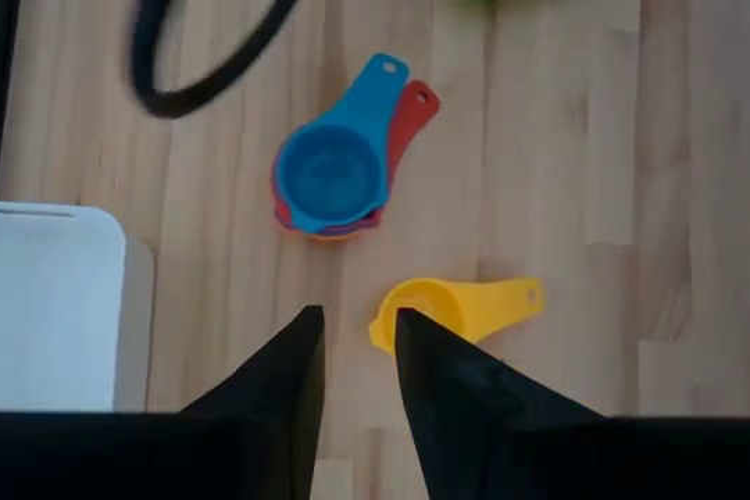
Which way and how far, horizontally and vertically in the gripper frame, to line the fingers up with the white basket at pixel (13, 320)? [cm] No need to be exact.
25 left and 11 down

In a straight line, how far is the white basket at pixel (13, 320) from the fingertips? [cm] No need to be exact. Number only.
34

